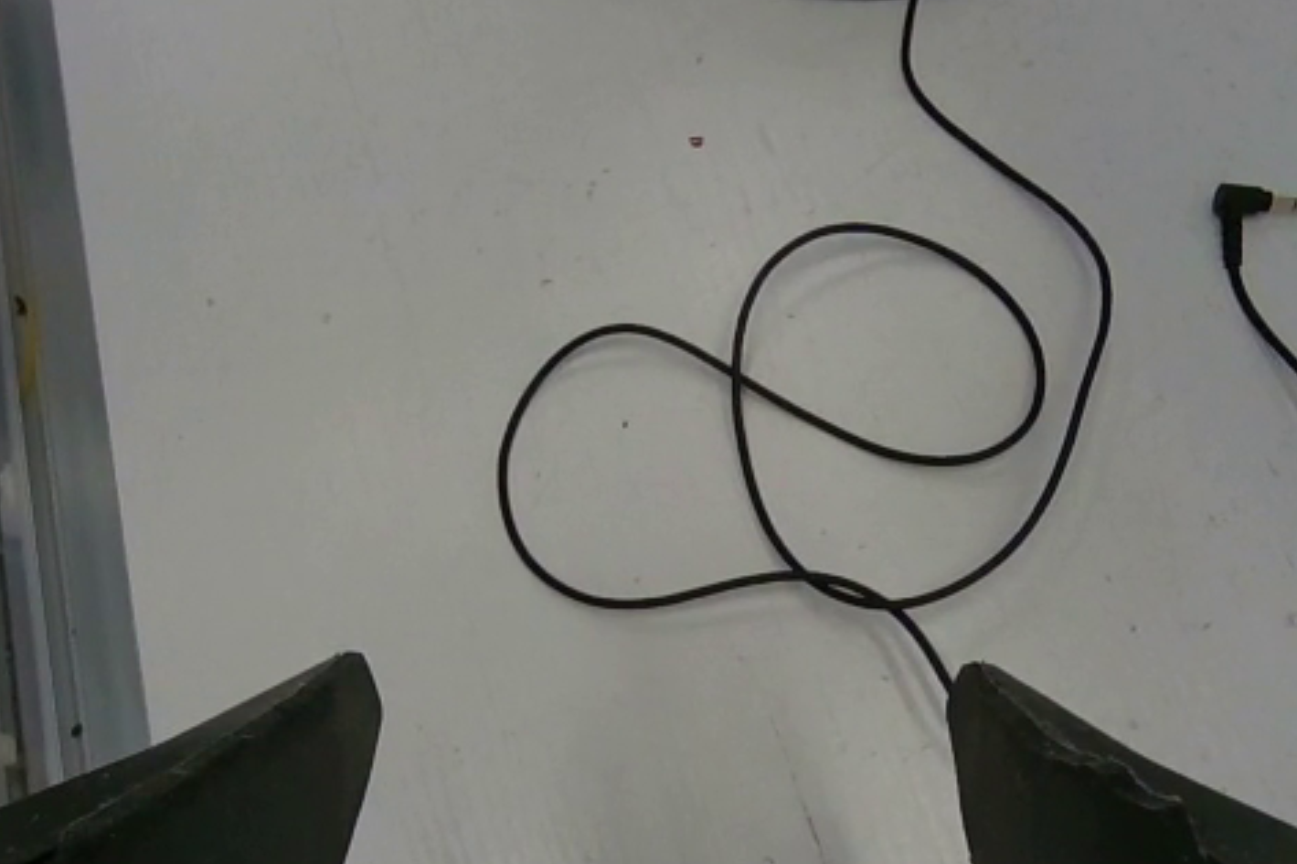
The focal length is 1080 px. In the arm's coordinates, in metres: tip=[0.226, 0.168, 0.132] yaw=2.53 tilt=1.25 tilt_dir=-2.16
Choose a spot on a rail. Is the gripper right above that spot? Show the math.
Rail: pixel (4, 442)
Going straight down, the gripper lands at: (710, 811)
Offset right in the image ≈ -0.209 m
Offset up in the image ≈ 0.107 m
Image right, in the arm's axes = (cos(yaw), sin(yaw)) = (cos(2.53), sin(2.53)) = (-0.819, 0.574)
Image up, in the arm's axes = (-sin(yaw), cos(yaw)) = (-0.574, -0.819)
Move = offset right × image right + offset up × image up = -0.209 × (-0.819, 0.574) + 0.107 × (-0.574, -0.819) = (0.110, -0.208) m
Goal = tip + move = (0.226, 0.168) + (0.110, -0.208) = (0.336, -0.040) m
Distance to move = √(0.110² + (-0.208)²) = 0.235 m
Lined up (within 0.02 m)? 0.235 ≥ 0.02, so no
